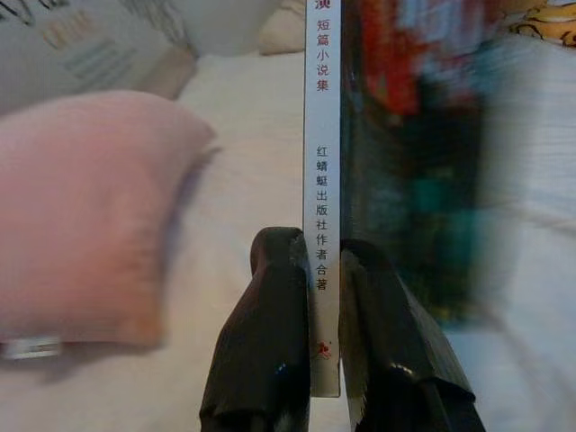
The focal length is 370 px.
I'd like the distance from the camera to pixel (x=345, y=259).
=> Roughly 0.086 metres
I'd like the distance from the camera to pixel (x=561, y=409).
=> Roughly 0.215 metres
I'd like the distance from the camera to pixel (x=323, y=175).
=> Roughly 0.088 metres
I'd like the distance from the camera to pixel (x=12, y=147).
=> Roughly 0.346 metres
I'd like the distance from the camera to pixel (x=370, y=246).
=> Roughly 0.088 metres
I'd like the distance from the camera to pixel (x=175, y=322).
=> Roughly 0.305 metres
